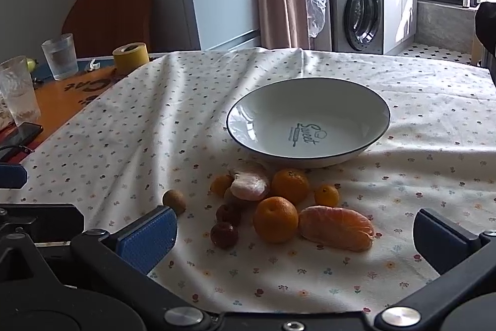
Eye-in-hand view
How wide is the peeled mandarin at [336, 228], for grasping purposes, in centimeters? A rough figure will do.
About 4 centimeters.
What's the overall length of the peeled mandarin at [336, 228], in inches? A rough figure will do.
About 3 inches.
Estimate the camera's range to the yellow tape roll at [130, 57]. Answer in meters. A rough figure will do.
About 0.75 meters.
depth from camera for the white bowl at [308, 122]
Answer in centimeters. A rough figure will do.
About 51 centimeters.
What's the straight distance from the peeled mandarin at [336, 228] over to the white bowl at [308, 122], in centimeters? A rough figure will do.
About 21 centimeters.
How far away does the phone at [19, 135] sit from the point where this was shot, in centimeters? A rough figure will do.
About 54 centimeters.
